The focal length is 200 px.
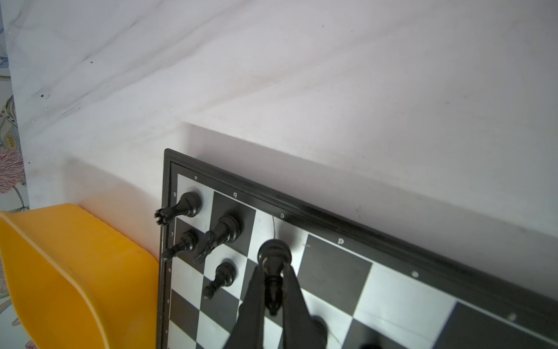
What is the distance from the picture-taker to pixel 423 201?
4.17 inches

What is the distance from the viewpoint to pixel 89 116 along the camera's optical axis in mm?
233

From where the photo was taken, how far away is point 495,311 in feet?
0.275

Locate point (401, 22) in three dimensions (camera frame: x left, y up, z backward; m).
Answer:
(-0.066, 0.067, -0.098)

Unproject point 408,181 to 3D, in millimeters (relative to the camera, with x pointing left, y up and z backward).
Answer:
(-75, -8, -107)

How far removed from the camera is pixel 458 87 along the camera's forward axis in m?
0.093

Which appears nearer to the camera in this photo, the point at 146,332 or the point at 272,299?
the point at 272,299

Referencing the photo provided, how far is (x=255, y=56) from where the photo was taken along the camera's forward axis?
0.134 meters

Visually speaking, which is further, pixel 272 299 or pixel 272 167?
pixel 272 167

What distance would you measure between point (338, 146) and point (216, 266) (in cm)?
12.3

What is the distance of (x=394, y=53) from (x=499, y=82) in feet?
0.148

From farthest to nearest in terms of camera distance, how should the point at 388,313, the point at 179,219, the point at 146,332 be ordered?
the point at 146,332, the point at 179,219, the point at 388,313

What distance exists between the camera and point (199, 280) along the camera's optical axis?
0.534 ft

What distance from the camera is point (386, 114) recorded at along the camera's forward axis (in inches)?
4.22

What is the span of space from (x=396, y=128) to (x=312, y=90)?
0.052 metres

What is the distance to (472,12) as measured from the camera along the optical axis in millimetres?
87

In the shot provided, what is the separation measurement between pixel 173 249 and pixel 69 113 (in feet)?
0.814

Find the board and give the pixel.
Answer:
(334, 266)
